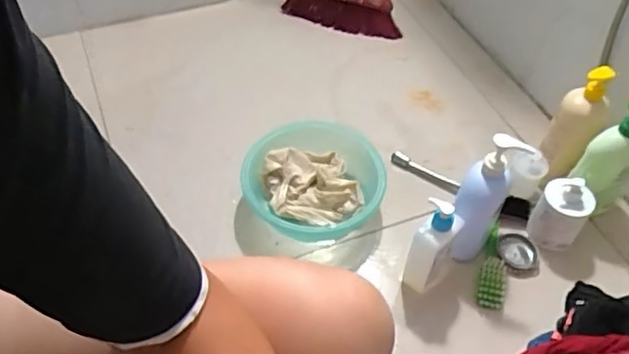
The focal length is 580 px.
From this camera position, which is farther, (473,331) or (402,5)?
(402,5)

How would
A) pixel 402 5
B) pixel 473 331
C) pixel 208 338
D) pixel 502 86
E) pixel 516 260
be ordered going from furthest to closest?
pixel 402 5, pixel 502 86, pixel 516 260, pixel 473 331, pixel 208 338

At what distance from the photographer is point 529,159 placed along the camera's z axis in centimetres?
111.5

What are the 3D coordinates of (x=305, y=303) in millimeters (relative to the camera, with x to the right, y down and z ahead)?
(-7, 93, 428)

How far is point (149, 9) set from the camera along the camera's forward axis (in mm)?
1488

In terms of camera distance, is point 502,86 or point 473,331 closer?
point 473,331

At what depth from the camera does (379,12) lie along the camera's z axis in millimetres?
1455

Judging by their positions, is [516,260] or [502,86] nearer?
[516,260]

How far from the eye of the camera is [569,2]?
1.235 metres

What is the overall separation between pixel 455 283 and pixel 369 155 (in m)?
0.288

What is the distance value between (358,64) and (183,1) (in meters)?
0.469

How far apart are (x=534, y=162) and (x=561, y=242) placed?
15.7 centimetres

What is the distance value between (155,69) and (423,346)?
3.237 feet

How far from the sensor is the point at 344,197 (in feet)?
3.583

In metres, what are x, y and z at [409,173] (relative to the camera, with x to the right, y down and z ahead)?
(0.196, -0.008, 1.200)

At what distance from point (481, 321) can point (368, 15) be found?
838 millimetres

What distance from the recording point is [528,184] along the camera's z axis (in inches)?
43.76

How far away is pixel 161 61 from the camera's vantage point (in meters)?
1.514

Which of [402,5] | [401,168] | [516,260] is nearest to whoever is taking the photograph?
[516,260]

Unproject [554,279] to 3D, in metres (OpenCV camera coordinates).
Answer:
(0.430, 0.184, 1.041)

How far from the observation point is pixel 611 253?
1.120m

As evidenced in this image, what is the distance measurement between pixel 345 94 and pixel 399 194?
0.345 metres

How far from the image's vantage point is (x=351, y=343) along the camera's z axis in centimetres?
41.5
